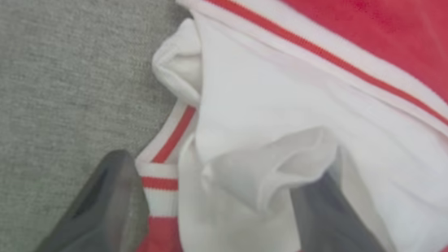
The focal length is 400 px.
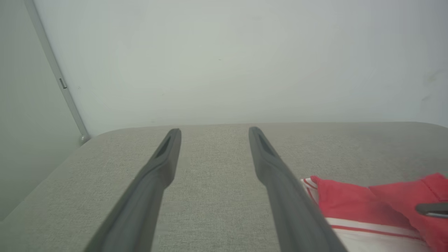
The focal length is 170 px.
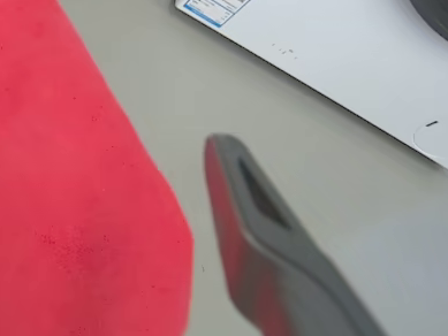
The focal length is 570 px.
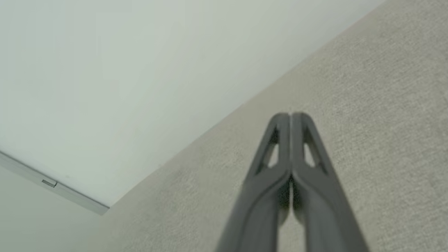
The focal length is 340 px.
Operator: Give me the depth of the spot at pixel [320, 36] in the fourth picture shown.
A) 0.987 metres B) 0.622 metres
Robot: B
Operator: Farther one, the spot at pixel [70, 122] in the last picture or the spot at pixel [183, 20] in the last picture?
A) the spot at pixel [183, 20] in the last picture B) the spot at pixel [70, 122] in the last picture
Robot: B
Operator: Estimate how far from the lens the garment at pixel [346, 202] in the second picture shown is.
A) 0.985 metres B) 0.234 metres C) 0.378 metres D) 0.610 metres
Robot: B
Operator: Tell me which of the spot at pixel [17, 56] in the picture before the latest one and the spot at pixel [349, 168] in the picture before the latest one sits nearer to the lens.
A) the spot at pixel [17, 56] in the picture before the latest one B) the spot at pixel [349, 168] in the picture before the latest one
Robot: A
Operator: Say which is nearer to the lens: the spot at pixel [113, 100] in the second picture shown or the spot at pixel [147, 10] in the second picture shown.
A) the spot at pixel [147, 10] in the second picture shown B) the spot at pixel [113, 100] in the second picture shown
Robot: A
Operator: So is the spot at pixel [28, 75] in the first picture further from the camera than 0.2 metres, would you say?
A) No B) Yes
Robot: A
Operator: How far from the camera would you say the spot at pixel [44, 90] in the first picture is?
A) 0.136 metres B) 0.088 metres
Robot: A
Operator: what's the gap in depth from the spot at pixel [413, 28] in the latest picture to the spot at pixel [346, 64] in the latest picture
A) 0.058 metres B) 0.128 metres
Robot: A
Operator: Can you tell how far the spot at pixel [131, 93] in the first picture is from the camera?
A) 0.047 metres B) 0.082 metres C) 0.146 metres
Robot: C
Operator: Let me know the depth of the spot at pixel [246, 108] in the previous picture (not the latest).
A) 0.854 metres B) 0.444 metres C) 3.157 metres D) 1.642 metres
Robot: A
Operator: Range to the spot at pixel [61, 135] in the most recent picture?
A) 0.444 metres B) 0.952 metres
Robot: B
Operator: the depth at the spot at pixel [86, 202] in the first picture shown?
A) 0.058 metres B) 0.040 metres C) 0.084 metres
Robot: C
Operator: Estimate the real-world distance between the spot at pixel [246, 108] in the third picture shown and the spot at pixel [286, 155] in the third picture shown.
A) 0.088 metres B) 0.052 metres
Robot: A
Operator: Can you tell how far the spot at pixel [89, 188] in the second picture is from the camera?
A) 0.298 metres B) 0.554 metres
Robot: A
